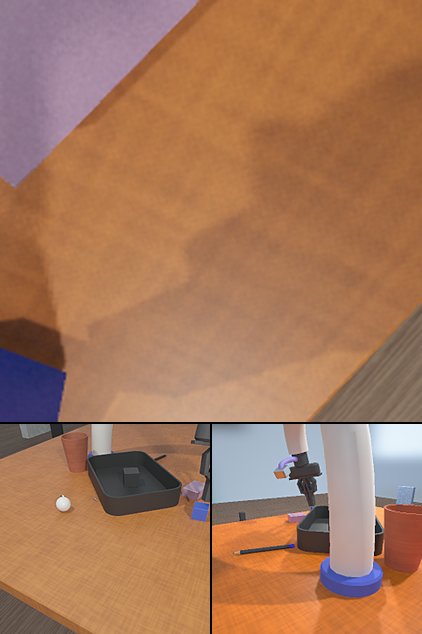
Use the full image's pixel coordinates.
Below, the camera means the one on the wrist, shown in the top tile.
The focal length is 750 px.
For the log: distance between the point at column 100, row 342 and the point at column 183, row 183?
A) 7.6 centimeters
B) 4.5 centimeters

B) 4.5 centimeters

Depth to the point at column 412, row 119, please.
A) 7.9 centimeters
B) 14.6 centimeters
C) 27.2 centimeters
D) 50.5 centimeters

B) 14.6 centimeters

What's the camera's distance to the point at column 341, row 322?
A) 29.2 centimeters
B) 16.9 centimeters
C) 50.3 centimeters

B) 16.9 centimeters

